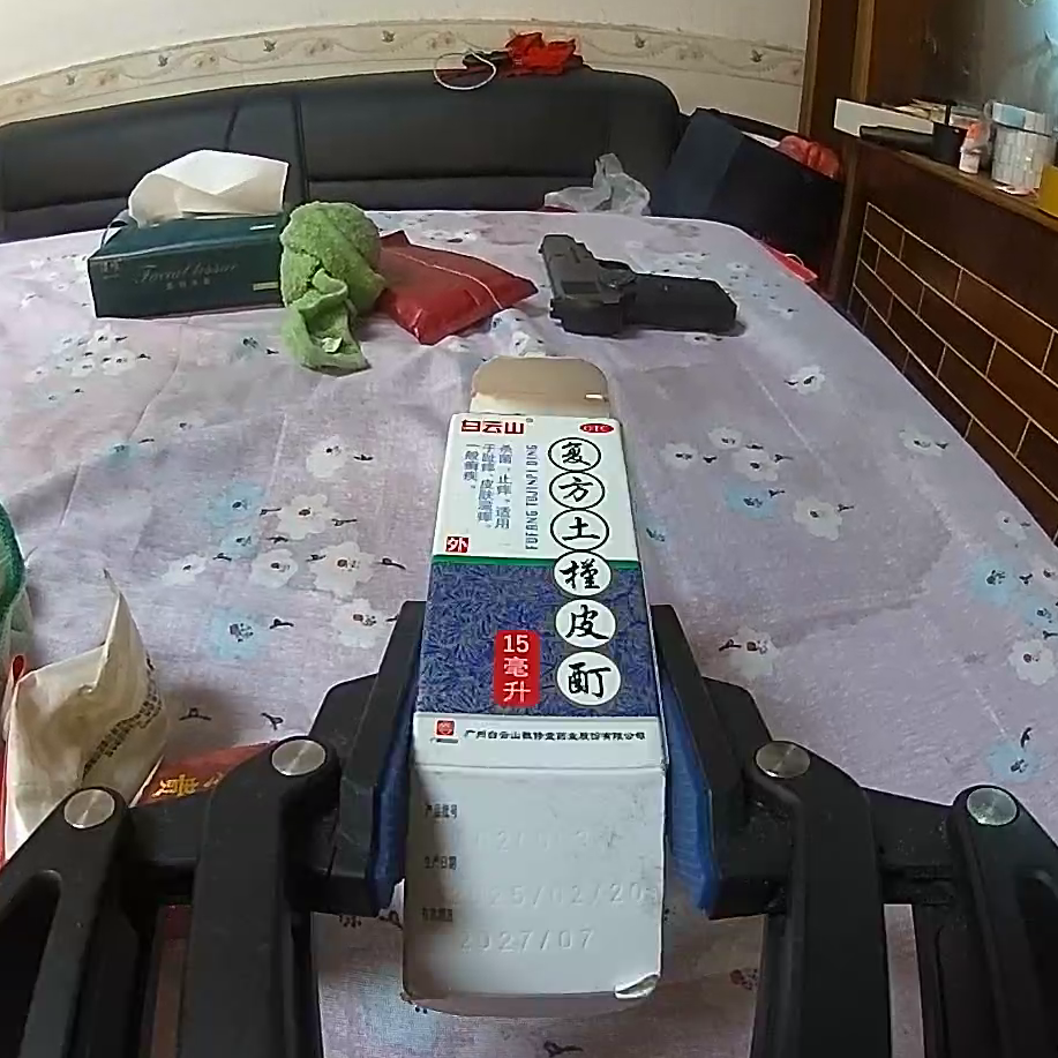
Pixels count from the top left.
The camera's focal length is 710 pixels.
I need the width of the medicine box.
35mm
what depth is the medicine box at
105mm
